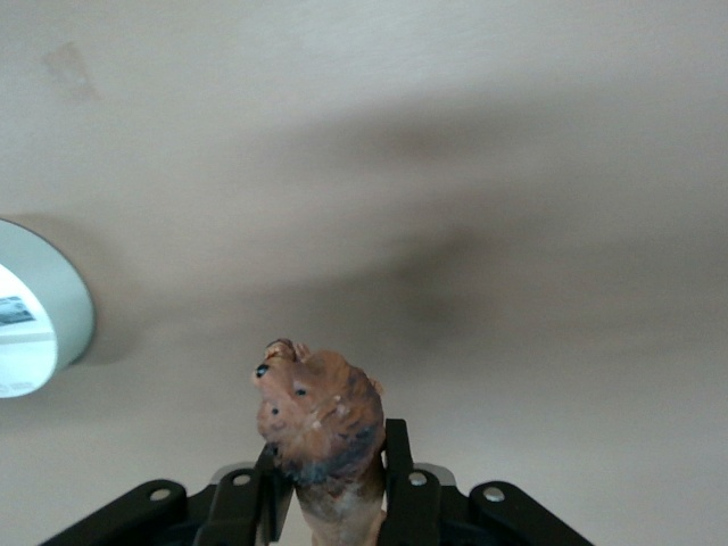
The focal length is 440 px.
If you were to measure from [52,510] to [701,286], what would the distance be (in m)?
0.550

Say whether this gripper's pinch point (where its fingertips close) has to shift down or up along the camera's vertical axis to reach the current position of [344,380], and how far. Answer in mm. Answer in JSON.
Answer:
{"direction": "up", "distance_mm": 33}

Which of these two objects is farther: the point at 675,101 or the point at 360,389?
the point at 675,101

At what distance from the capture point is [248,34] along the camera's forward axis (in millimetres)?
224

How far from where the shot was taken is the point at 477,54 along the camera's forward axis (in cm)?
21.8

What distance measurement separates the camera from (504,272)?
0.872 ft

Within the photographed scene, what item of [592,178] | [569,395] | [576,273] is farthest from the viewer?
[569,395]

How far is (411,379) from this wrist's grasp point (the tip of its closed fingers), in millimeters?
147

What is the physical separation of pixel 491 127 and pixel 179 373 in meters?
0.268

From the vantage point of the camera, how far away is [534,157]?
23.7 centimetres

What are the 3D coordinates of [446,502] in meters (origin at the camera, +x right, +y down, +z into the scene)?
(0.021, 0.058, 0.114)

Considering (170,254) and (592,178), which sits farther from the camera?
(170,254)

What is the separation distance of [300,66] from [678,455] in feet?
1.181

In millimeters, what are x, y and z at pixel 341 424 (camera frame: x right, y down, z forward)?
(-7, 39, 115)

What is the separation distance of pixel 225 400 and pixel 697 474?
1.151 ft

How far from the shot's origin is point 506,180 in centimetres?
24.3

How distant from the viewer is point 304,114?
0.238 m

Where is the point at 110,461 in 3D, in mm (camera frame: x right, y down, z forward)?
(-217, 155, 369)

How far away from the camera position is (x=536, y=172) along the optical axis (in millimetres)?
240

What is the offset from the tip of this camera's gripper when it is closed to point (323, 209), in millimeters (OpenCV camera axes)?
(-16, -102, 96)

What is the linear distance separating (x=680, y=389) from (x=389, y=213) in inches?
8.94

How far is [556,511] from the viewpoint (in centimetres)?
34.7

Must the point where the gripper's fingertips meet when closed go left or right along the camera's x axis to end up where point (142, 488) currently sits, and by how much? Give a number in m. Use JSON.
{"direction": "left", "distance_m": 0.046}

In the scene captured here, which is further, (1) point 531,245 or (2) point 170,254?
(2) point 170,254

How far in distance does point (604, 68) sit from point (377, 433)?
8.18 inches

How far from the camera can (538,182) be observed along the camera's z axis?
242mm

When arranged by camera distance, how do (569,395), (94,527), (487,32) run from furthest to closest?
(569,395) → (487,32) → (94,527)
